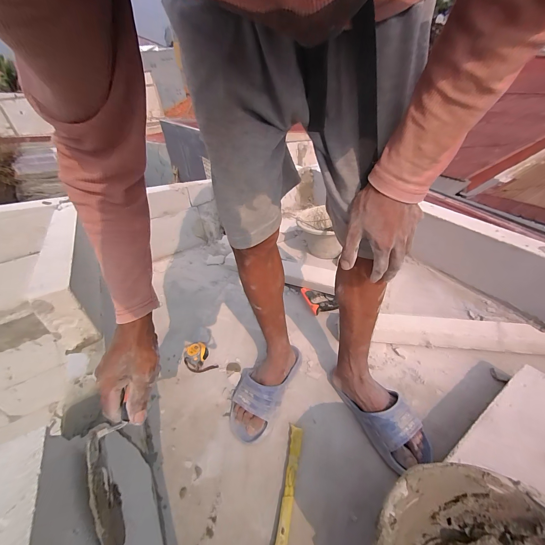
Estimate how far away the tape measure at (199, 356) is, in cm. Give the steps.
Edge pixels: (185, 365), (218, 365)
Physical span ≈ 9.5 cm
Apparent span = 218 − 185 = 33 px
Focal length ≈ 270 px
Distance from the camera = focal length × physical span / apparent span = 270 × 9.5 / 33 = 77.7 cm
